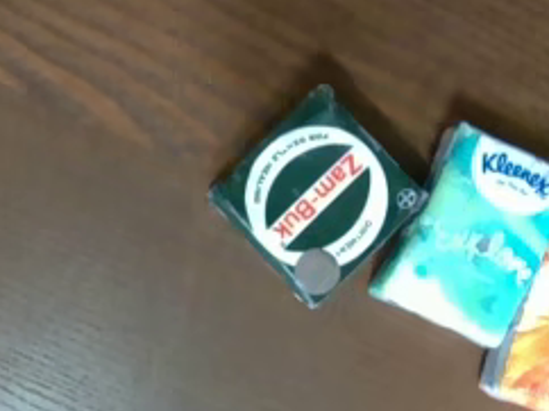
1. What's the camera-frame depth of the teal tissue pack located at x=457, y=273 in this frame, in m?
0.281 m
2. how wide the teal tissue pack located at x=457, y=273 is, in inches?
1.9 in
